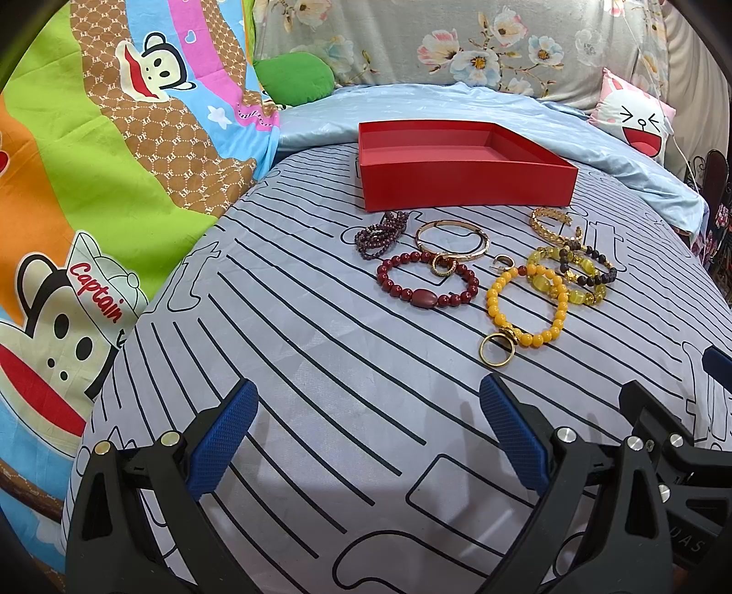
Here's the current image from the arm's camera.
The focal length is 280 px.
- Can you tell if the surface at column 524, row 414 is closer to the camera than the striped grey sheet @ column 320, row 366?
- yes
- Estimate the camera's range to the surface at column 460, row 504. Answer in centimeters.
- 9.3 cm
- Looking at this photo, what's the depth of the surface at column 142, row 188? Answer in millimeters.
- 251 mm
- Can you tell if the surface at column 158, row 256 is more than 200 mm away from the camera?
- yes
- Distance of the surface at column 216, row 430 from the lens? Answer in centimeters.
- 7.6 cm
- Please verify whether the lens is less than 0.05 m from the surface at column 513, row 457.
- no
